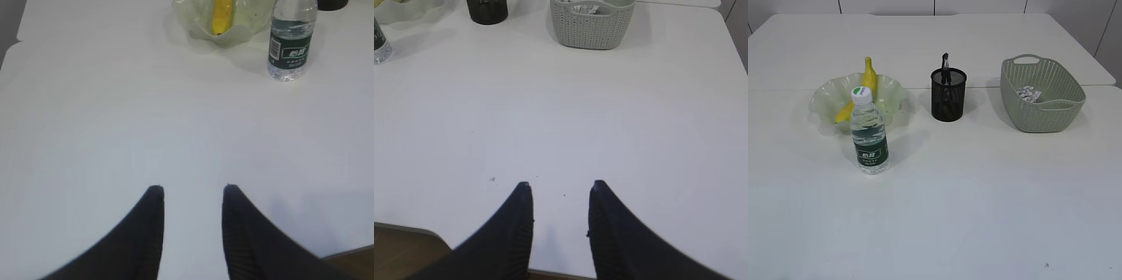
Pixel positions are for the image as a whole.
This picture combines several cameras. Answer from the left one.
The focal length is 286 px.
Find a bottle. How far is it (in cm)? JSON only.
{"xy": [289, 41], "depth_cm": 41.5}
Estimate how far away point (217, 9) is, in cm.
56.6
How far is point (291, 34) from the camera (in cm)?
40.9
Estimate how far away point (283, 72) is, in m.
0.46
